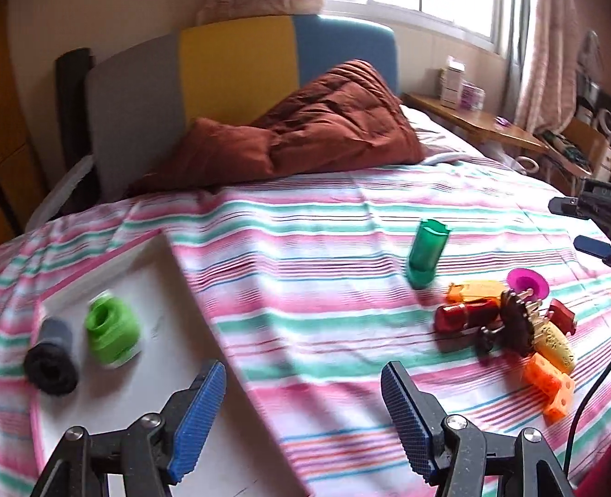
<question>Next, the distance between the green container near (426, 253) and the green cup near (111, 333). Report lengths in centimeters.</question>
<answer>Approximately 29.5 centimeters.</answer>
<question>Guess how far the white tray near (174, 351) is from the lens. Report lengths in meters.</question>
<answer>Roughly 0.203 meters.</answer>
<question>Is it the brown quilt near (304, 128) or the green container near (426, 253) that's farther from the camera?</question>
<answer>Probably the brown quilt.</answer>
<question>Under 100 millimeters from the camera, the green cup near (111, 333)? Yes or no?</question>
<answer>no</answer>
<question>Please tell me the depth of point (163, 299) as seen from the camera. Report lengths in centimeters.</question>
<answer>Close to 24.5 centimeters.</answer>
